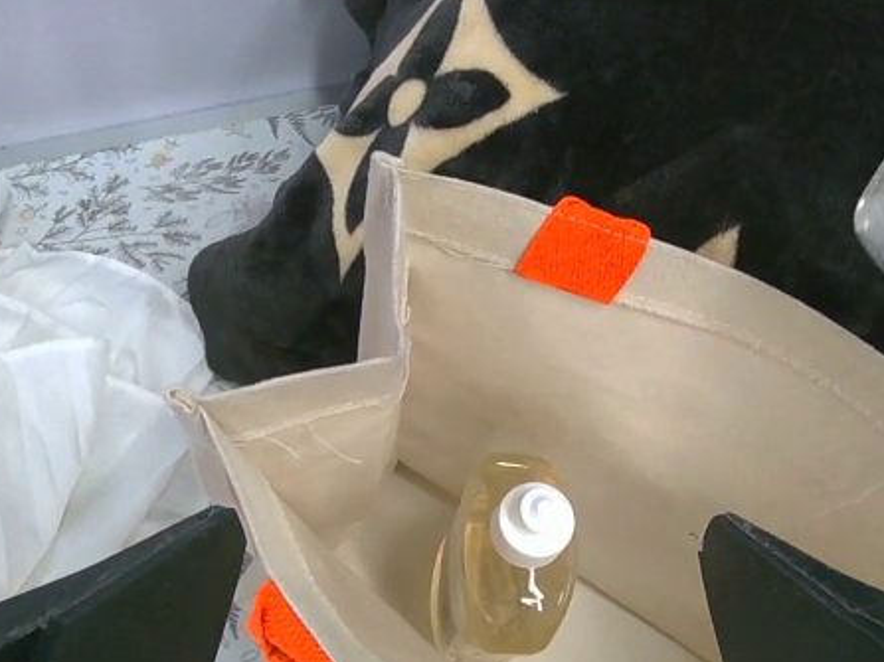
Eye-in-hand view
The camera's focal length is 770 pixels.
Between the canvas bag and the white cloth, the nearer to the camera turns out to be the canvas bag.
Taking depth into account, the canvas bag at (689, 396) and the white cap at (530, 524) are 8.9cm apart.
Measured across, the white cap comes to 3.0cm.
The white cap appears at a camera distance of 29.1cm.
